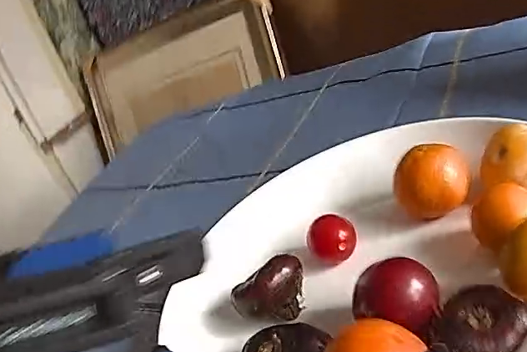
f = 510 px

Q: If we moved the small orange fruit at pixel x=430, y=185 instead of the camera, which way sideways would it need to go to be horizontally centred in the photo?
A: left
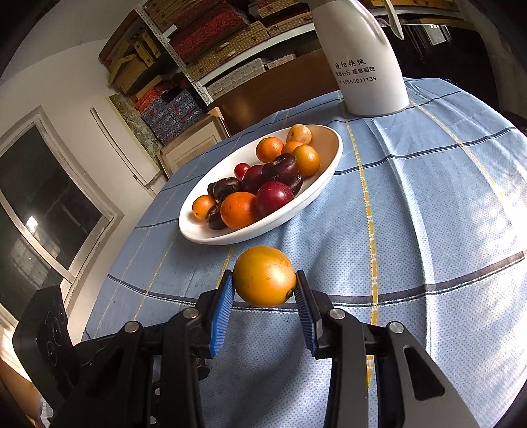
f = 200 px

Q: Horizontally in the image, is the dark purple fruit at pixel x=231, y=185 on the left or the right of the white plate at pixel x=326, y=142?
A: left
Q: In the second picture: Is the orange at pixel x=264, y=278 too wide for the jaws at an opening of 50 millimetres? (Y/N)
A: N
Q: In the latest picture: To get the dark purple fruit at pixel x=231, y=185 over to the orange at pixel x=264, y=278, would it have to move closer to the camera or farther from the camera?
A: closer
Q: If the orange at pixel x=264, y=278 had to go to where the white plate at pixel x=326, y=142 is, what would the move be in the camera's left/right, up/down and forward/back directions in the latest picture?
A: right: 86 millimetres, then up: 143 millimetres, then forward: 154 millimetres
